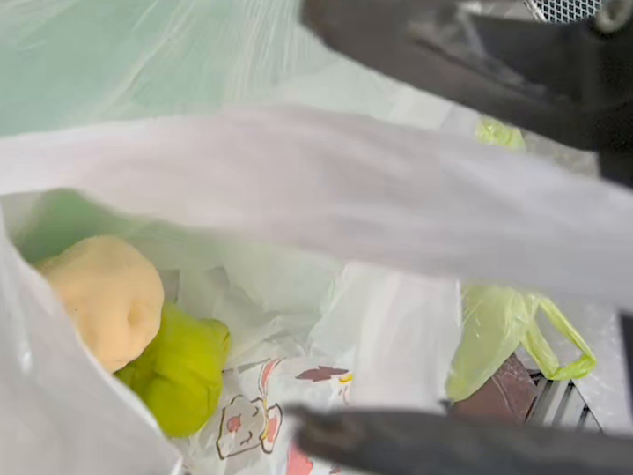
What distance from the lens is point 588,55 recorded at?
0.111m

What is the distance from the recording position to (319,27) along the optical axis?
79 millimetres

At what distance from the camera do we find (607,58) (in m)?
0.110

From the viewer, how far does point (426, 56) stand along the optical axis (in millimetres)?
90

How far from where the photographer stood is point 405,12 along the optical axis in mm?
76

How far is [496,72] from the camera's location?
0.098 m
